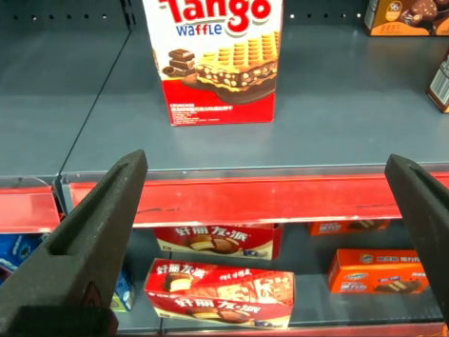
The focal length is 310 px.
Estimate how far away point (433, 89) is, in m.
0.307
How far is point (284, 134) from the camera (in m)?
0.269
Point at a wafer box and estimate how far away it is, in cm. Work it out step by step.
Location: (220, 66)
Opposite edges: (155, 62), (278, 62)
Apparent size = 278 - 155 = 123 px
Real size: about 9.2 cm
Distance = focal length * real size / apparent size = 310 * 9.2 / 123 = 23.2 cm
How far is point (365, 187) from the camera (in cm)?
24.7
